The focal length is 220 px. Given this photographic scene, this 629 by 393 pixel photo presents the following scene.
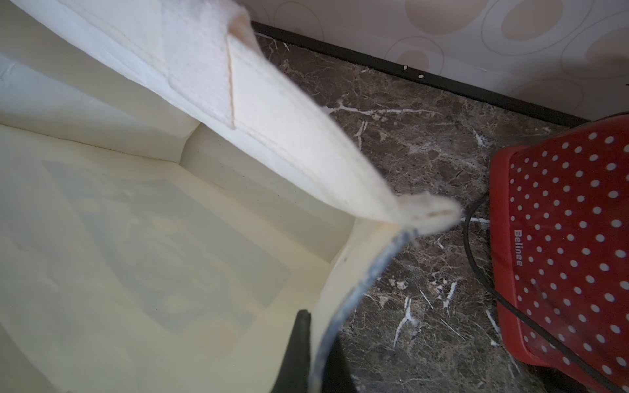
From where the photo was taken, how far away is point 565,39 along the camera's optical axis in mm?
290

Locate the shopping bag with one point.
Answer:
[135,221]

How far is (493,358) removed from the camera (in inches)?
12.34

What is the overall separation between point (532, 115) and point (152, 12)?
527mm

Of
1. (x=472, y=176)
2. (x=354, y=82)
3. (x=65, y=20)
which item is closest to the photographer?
(x=65, y=20)

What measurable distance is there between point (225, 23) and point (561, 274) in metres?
0.36

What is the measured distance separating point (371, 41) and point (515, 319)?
0.45 metres

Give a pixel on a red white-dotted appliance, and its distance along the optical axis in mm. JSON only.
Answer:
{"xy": [561, 238], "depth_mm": 234}

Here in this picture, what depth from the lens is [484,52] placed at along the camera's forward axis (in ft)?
1.12

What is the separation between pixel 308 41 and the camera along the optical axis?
16.37 inches

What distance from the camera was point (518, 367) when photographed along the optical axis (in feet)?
1.02

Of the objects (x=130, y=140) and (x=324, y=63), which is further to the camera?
(x=324, y=63)

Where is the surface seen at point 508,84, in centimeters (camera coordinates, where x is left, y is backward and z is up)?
(-33.2, -37.4, 17.5)

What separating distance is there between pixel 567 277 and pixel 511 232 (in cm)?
8.0

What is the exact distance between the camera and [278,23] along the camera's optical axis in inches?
16.86

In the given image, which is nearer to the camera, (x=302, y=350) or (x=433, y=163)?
(x=302, y=350)

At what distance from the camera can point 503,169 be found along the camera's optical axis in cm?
32.1

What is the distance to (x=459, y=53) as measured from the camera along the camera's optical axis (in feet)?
1.18

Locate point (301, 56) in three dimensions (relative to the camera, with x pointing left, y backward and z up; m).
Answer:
(0.021, -0.402, 0.236)

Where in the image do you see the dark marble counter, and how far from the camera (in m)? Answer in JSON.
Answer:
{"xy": [426, 163], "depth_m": 0.361}
